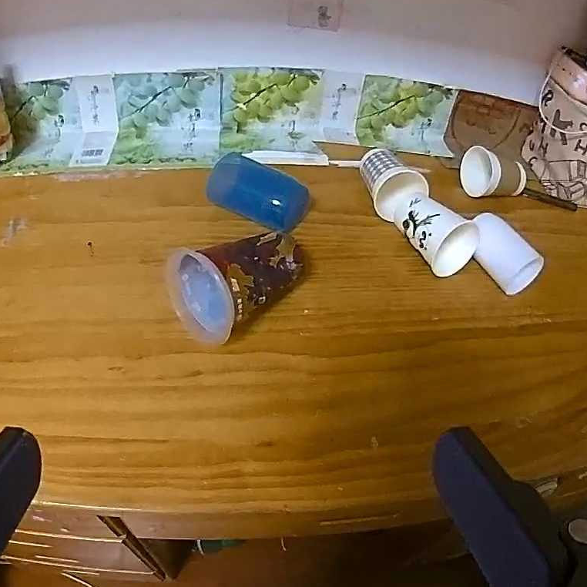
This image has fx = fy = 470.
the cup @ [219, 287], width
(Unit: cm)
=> 7.2 centimeters
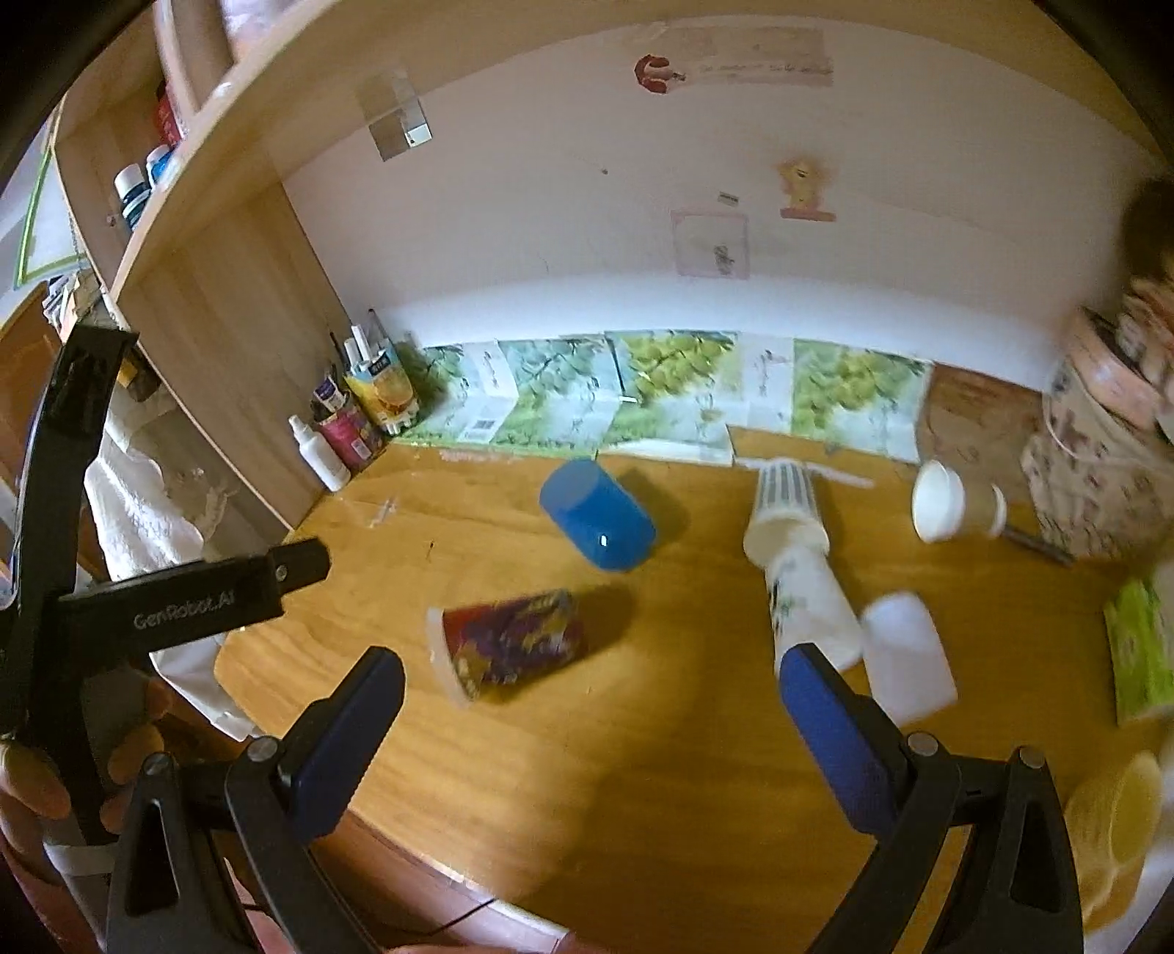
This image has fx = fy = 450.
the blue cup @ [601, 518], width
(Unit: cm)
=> 6.6 centimeters
